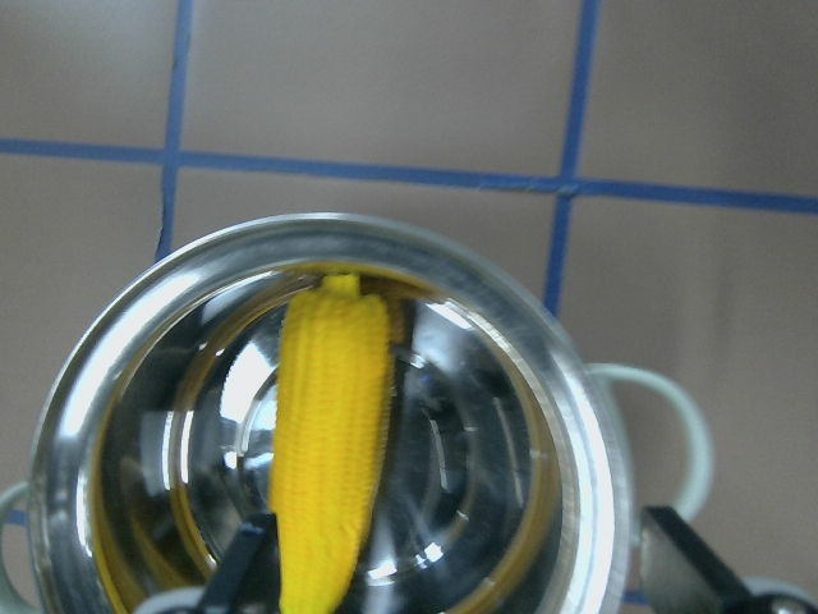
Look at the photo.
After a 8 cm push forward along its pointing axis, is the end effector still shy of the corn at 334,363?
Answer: yes
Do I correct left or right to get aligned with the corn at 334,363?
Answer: left
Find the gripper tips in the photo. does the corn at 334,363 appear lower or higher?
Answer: higher
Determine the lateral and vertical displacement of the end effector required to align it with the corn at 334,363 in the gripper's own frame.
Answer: 4.8 cm to the left and 2.1 cm up
